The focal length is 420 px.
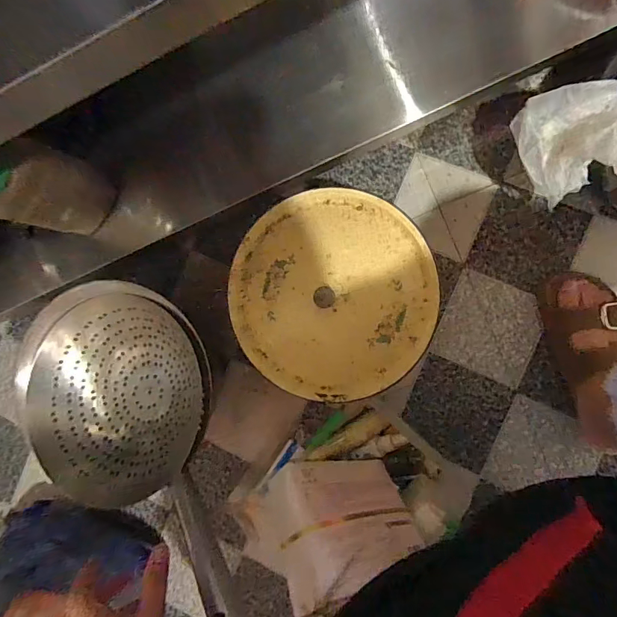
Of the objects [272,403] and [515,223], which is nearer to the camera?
[515,223]

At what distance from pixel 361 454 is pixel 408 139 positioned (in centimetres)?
47.5

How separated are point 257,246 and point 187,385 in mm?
234

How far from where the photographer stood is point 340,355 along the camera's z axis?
1.723ft

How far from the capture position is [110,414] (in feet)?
2.144

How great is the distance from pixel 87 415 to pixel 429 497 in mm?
508

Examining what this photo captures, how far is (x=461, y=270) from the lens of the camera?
61.9 cm

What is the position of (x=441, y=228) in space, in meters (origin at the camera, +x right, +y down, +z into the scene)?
(0.204, -0.122, 0.623)

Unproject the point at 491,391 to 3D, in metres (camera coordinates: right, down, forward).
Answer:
(0.273, 0.121, 0.615)

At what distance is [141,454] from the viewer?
24.42 inches

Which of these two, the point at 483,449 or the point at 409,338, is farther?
the point at 483,449

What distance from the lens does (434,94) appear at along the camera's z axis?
1138 millimetres

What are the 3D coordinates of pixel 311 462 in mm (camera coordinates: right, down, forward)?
(5, 188, 528)

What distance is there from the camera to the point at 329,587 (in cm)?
42.9

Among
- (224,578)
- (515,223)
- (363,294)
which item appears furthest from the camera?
(224,578)

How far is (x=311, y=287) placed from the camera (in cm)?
51.5

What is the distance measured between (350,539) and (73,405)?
1.475 feet

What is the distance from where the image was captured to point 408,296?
51.0cm

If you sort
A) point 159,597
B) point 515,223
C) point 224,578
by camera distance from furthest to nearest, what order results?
point 224,578 → point 515,223 → point 159,597

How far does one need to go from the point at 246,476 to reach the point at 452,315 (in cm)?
41.1

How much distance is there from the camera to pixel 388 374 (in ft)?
1.712

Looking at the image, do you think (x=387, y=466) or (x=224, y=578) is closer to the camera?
(x=387, y=466)

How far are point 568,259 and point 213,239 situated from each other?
548 mm
